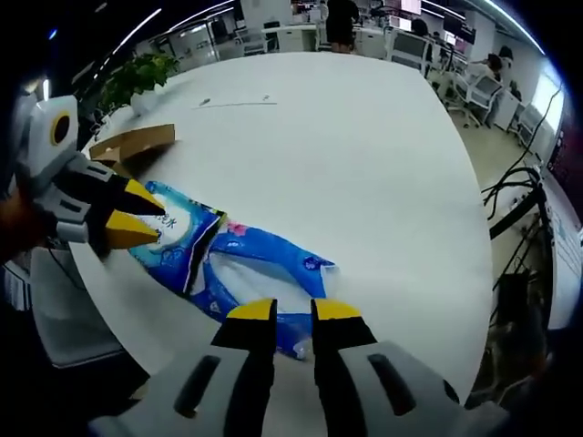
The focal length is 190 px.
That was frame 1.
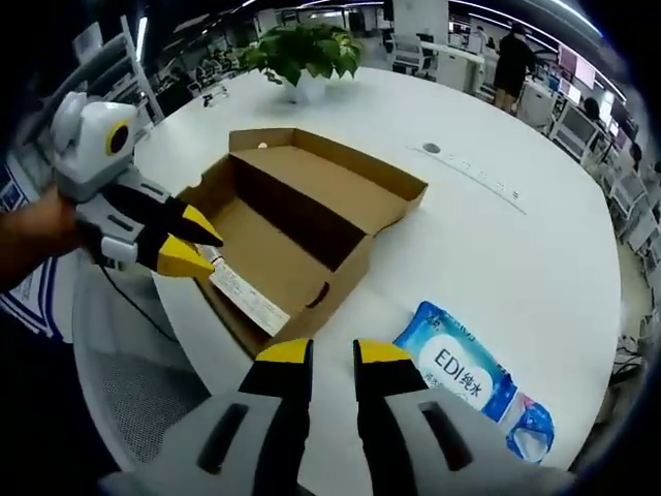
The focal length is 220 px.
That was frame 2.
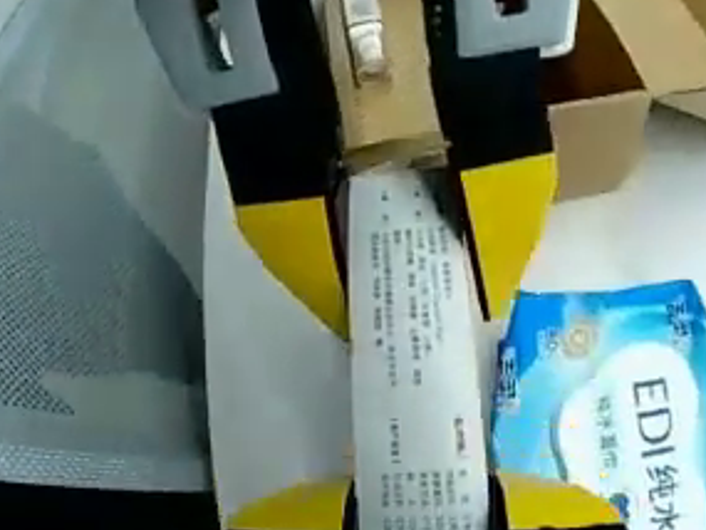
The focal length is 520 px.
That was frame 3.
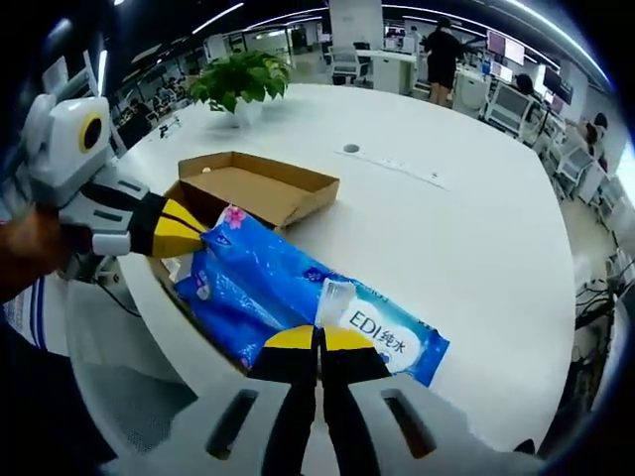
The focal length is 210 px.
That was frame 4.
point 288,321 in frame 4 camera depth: 4.6 inches
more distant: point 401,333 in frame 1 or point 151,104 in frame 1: point 151,104 in frame 1
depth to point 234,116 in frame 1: 14.9 inches
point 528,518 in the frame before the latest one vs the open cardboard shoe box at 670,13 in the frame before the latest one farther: the open cardboard shoe box at 670,13 in the frame before the latest one
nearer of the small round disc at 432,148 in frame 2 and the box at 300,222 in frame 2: the box
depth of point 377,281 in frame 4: 11.2 inches
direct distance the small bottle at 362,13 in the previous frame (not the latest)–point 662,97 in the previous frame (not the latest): 9.4 inches
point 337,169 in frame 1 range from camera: 10.3 inches
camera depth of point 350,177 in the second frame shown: 13.4 inches
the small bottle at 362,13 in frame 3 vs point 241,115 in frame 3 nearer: point 241,115 in frame 3
